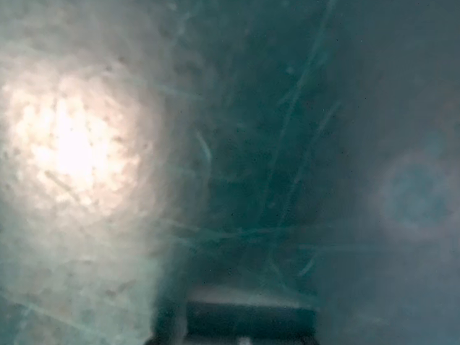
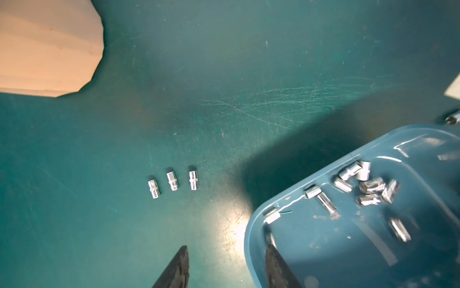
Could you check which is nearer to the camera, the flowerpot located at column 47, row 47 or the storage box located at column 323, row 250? The flowerpot
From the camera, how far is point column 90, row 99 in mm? 239 millimeters
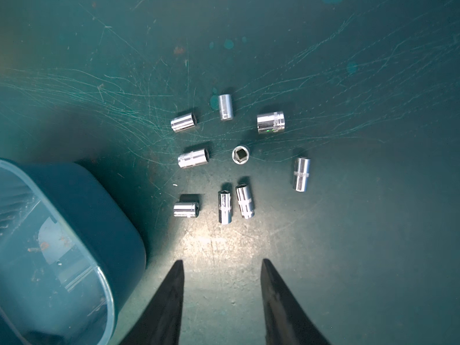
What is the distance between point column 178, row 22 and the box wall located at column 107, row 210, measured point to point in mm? 172 millimeters
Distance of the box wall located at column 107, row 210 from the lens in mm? 178 millimeters
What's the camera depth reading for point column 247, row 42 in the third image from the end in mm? 64 millimeters
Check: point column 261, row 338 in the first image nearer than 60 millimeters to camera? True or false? False
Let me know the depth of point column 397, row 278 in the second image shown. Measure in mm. 201 millimeters
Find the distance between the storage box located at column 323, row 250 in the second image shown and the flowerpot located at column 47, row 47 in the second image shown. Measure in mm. 398 millimeters
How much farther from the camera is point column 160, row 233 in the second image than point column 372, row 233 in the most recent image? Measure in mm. 81 millimeters
